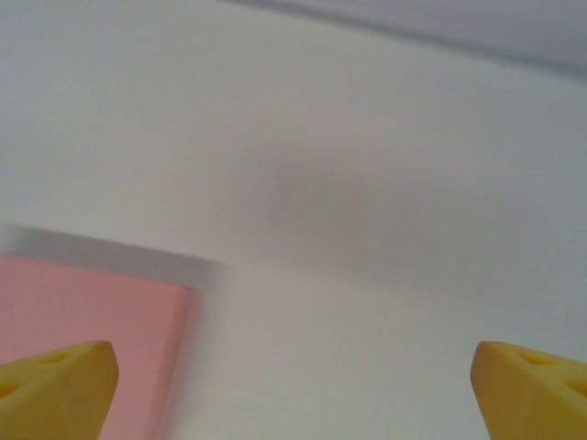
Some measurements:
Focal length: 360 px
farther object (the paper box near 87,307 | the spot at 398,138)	The spot at 398,138.
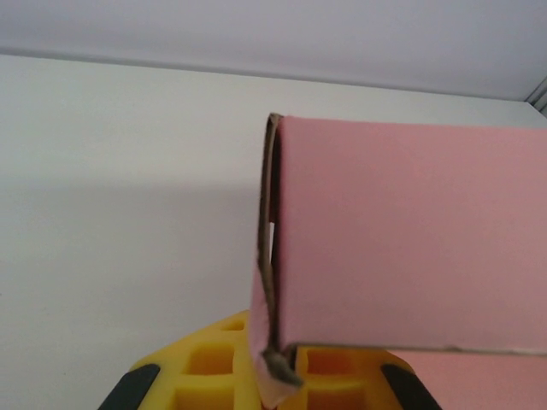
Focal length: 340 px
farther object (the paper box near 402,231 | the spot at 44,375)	The spot at 44,375.
